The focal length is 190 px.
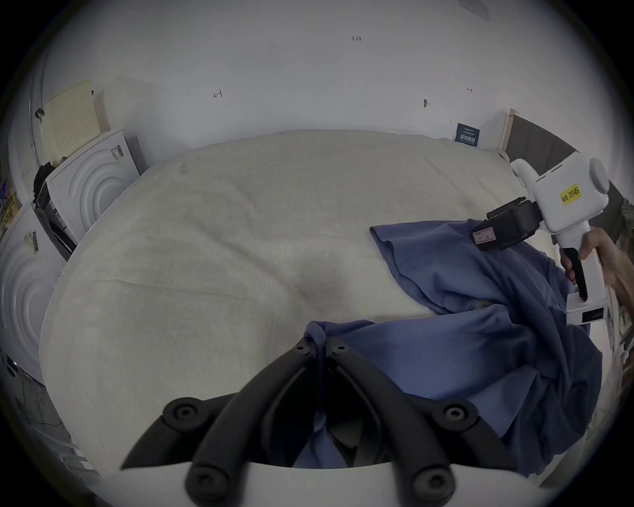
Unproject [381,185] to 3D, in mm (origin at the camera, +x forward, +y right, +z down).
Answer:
(307, 113, -122)

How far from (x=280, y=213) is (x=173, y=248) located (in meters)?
0.169

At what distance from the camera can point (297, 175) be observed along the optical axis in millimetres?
338

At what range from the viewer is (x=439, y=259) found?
0.171 meters

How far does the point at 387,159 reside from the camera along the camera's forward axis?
40.2 centimetres

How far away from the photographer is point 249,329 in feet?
0.497

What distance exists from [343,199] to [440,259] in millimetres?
164

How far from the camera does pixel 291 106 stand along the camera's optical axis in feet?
2.184

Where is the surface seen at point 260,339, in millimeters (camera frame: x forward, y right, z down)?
(145, -49, 73)

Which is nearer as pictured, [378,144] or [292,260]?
[292,260]

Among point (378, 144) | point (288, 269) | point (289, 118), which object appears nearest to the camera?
point (288, 269)

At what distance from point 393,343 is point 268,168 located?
396 mm

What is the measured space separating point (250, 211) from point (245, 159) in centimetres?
27.6

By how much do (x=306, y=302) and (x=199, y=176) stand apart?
44.6 centimetres

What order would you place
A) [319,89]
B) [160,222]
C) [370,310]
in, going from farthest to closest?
[319,89], [160,222], [370,310]

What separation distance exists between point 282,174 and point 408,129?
2.545ft

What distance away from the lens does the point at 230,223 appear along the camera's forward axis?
246 mm

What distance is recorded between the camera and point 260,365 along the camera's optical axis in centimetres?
13.1

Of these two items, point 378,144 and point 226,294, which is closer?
point 226,294

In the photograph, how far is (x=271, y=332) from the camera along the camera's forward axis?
0.149m

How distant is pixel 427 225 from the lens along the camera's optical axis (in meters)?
0.215

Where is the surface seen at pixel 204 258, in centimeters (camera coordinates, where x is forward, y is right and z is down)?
(20.7, -14.0, 0.5)

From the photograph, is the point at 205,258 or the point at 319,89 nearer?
the point at 205,258
